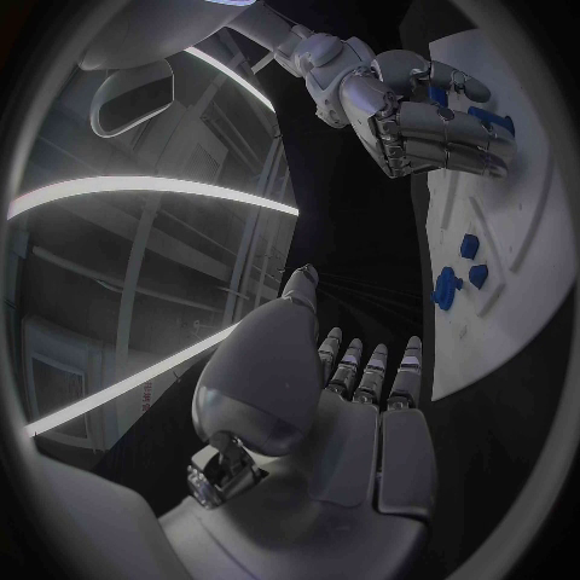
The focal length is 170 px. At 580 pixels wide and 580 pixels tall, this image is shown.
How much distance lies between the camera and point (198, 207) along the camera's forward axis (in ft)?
6.71

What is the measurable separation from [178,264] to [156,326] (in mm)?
788

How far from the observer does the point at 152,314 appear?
5.733ft

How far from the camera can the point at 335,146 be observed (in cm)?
118.8

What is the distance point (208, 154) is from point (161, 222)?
1.25 meters

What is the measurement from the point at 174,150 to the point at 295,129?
1.82 meters

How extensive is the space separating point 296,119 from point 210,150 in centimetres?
176.6

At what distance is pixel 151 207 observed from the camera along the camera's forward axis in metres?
1.43

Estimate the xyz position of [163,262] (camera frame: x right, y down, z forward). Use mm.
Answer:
(-1704, -295, 1768)

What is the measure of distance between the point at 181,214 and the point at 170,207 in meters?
0.18

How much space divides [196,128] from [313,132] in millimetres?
2004

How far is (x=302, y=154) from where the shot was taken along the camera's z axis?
1.44 meters

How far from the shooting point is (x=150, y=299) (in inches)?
66.39

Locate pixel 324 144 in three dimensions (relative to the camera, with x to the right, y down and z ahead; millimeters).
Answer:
(293, -1057, 1236)

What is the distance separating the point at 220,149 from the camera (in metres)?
2.27

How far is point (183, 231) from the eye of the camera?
1920 millimetres

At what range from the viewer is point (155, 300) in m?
1.75

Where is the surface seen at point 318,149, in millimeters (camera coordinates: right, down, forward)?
(247, -1058, 1302)
